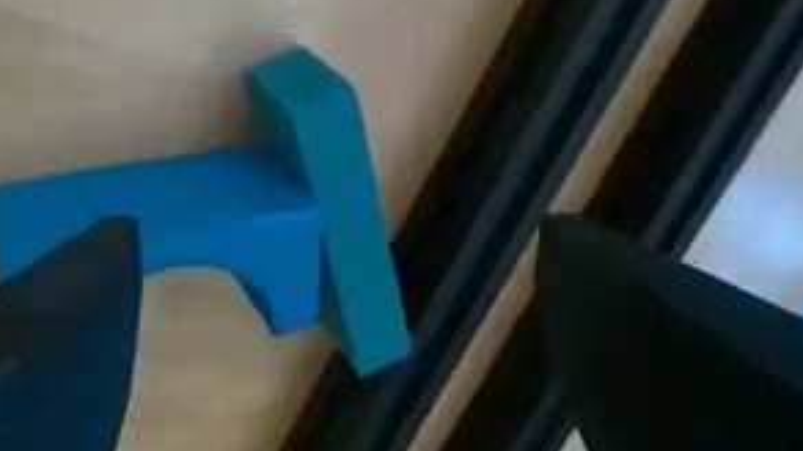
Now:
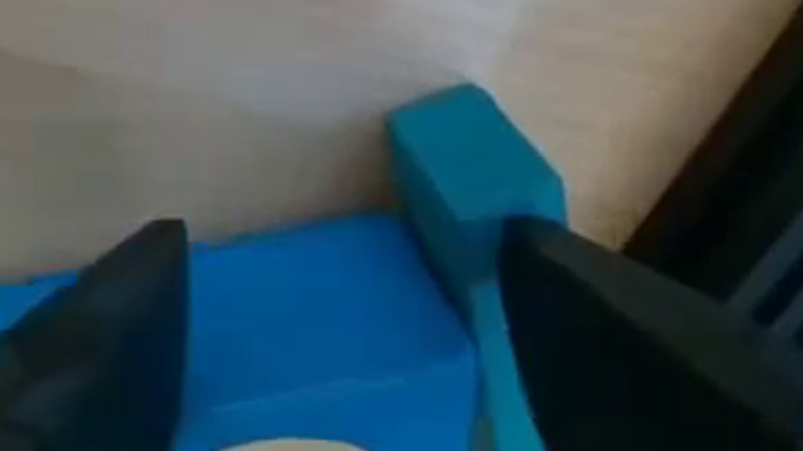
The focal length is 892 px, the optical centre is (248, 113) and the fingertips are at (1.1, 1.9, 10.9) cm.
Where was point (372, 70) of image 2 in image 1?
[240, 37]
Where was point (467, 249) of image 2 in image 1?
[305, 147]
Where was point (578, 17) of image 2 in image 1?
[372, 10]
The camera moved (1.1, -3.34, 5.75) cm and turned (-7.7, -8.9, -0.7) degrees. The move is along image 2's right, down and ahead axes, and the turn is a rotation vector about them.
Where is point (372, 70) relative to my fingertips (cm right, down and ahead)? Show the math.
In image 1: (240, 37)
Lens distortion: small
With the camera's turn undone = (240, 37) rotated by (7.7, 8.9, 0.7) degrees = (383, -87)
Parallax in y = -87 - 70 = -157 px
Pixels from centre = -87 - 113 = -200 px
Depth = (focal length · move down - pixels from centre · move ahead) / parallax = (892 · (-3.34) - (-200) · 5.75) / (-157) = (-2979.28 - (-1150)) / (-157) = -1829.28 / (-157) = 11.7 cm
Right of the camera = (x - centre x) · depth / focal length = (372 - 248) · 11.7 / 892 = 1.6 cm
Down from the camera = (y - centre y) · depth / focal length = (70 - 113) · 11.7 / 892 = -0.6 cm
Offset = (right, down, depth) - fingertips = (1.6, -0.6, 11.7) - (1.1, 1.9, 10.9) = (0.5, -2.5, 0.8) cm
Would the fingertips close on that exact spot? no
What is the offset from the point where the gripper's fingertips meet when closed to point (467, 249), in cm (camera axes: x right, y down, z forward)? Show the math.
In image 1: (305, 147)
Lens distortion: small
With the camera's turn undone = (305, 147) rotated by (7.7, 8.9, 0.7) degrees = (448, 28)
Parallax in y = 28 - 249 = -221 px
Pixels from centre = 28 - 113 = -85 px
Depth = (focal length · move down - pixels from centre · move ahead) / parallax = (892 · (-3.34) - (-85) · 5.75) / (-221) = (-2979.28 - (-488.75)) / (-221) = -2490.53 / (-221) = 11.3 cm
Right of the camera = (x - centre x) · depth / focal length = (467 - 248) · 11.3 / 892 = 2.8 cm
Down from the camera = (y - centre y) · depth / focal length = (249 - 113) · 11.3 / 892 = 1.7 cm
Offset = (right, down, depth) - fingertips = (2.8, 1.7, 11.3) - (1.1, 1.9, 10.9) = (1.7, -0.2, 0.4) cm
Would the fingertips close on that exact spot? yes
